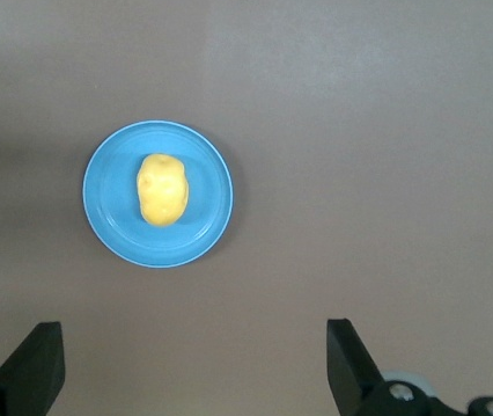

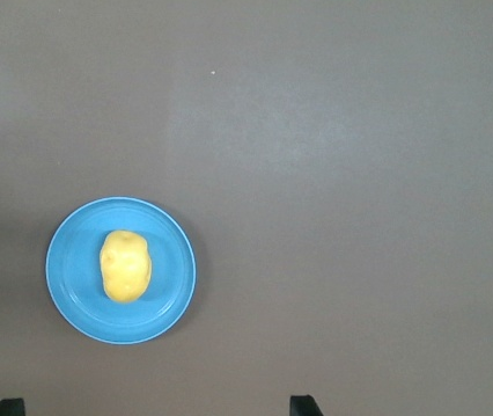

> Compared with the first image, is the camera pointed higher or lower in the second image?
higher
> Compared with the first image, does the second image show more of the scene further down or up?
up
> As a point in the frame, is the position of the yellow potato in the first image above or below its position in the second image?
above
